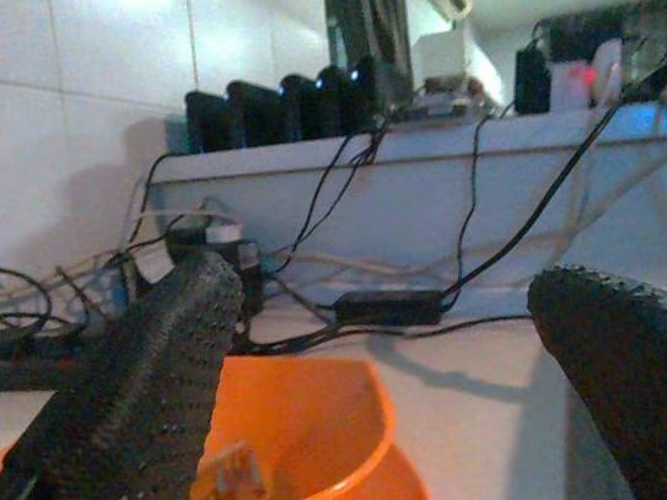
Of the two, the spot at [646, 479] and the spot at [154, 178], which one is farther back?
spot at [154, 178]
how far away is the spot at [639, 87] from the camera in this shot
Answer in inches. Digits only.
19.6
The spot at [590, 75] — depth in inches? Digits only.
21.3
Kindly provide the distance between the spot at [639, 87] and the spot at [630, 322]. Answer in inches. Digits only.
21.2
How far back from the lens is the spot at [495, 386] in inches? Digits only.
16.4
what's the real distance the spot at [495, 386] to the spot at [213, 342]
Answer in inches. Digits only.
14.8
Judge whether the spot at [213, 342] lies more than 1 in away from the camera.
Yes.
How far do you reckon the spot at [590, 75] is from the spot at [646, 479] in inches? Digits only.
22.8
